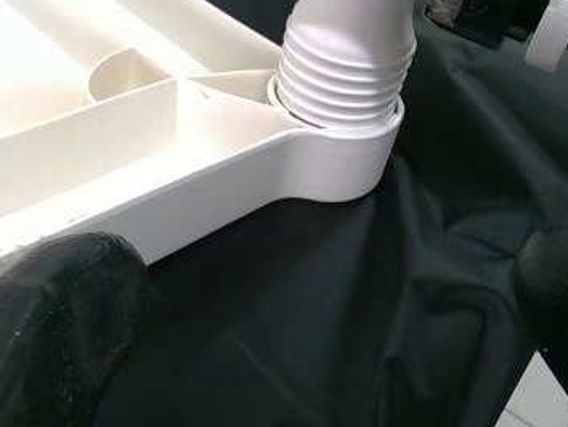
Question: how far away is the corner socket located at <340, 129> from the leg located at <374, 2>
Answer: It comes to 4 centimeters.

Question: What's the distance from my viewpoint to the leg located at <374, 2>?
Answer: I'd say 19 centimeters.

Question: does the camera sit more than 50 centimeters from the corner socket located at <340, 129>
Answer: No.

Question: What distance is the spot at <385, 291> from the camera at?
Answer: Around 20 centimeters.

